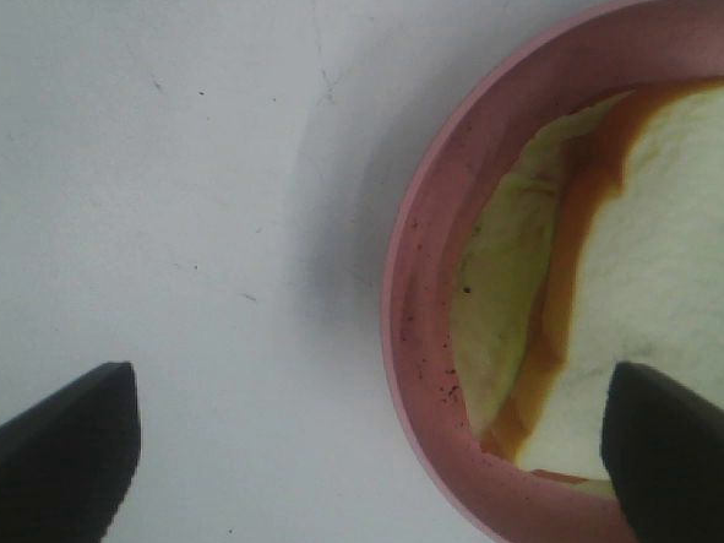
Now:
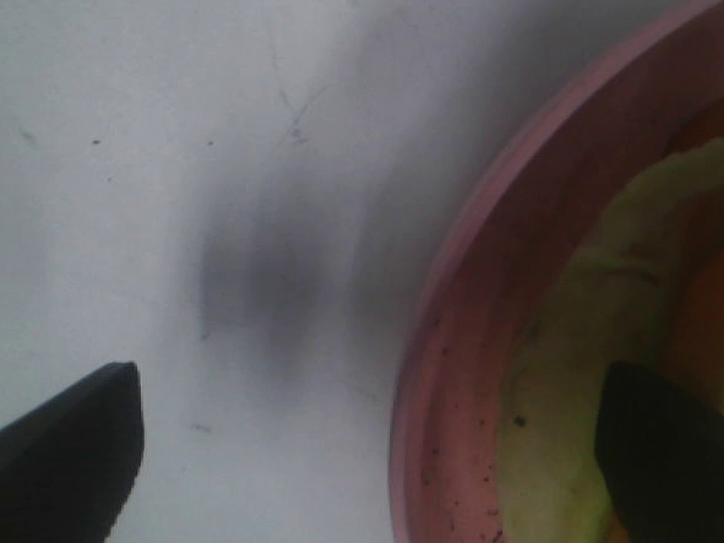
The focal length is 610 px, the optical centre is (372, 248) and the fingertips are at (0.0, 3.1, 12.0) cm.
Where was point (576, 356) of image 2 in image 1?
[502, 244]
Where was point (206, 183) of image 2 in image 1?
[269, 126]
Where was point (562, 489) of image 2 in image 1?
[494, 336]
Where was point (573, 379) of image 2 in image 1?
[501, 260]
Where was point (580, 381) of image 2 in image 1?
[505, 261]
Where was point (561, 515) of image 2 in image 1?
[493, 354]
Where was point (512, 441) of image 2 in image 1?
[462, 303]
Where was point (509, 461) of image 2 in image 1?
[459, 317]
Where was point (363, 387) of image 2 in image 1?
[364, 276]
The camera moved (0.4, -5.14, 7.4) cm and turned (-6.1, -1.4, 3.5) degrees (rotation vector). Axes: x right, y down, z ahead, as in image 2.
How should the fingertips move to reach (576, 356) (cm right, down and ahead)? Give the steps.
Same point in image 1: (502, 244)
Lens distortion: small
Corrected for the turn = (502, 244) rotated by (6.1, 1.4, -3.5) degrees = (516, 170)
Shift in y = 170 − 356 = -186 px
Pixels from centre = 170 − 248 = -78 px
Depth = (focal length × move down − pixels from centre × move ahead) / shift = (610 × (-5.14) − (-78) × 7.4) / (-186) = (-3135.4 − (-577.2)) / (-186) = -2558.2 / (-186) = 13.8 cm
Right of the camera = (x − centre x) × depth / focal length = (576 − 372) × 13.8 / 610 = 4.6 cm
Down from the camera = (y − centre y) × depth / focal length = (356 − 248) × 13.8 / 610 = 2.4 cm
From the fingertips = (right, down, depth) − fingertips = (4.6, 2.4, 13.8) − (0.0, 3.1, 12.0) = (4.6, -0.7, 1.8) cm
Would the fingertips close on that exact spot? no
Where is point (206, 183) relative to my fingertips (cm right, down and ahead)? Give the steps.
Same point in image 1: (269, 126)
Lens distortion: small
Corrected for the turn = (269, 126) rotated by (6.1, 1.4, -3.5) degrees = (272, 64)
Shift in y = 64 − 183 = -119 px
Pixels from centre = 64 − 248 = -184 px
Depth = (focal length × move down − pixels from centre × move ahead) / shift = (610 × (-5.14) − (-184) × 7.4) / (-119) = (-3135.4 − (-1361.6)) / (-119) = -1773.8 / (-119) = 14.9 cm
Right of the camera = (x − centre x) × depth / focal length = (206 − 372) × 14.9 / 610 = -4.1 cm
Down from the camera = (y − centre y) × depth / focal length = (183 − 248) × 14.9 / 610 = -1.6 cm
From the fingertips = (right, down, depth) − fingertips = (-4.1, -1.6, 14.9) − (0.0, 3.1, 12.0) = (-4.1, -4.7, 2.9) cm
Would the fingertips close on that exact spot? no
